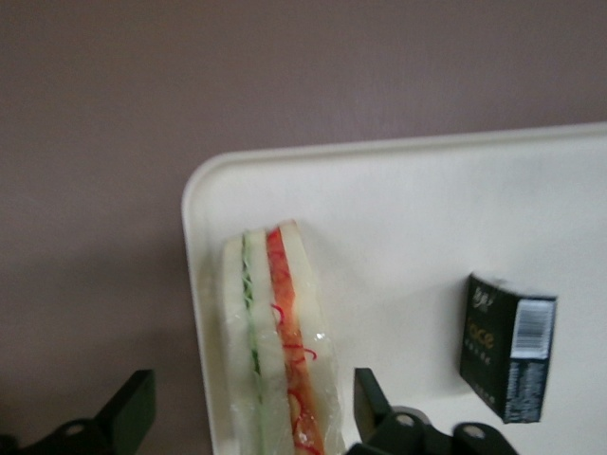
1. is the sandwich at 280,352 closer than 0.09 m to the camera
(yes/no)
No
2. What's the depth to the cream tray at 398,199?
0.243 m
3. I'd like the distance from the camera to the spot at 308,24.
0.229 m
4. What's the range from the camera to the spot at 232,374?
0.179 m
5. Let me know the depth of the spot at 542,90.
0.241 m
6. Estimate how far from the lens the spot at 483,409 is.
0.261 m
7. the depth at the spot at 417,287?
0.249 m
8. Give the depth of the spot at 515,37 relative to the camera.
0.237 m
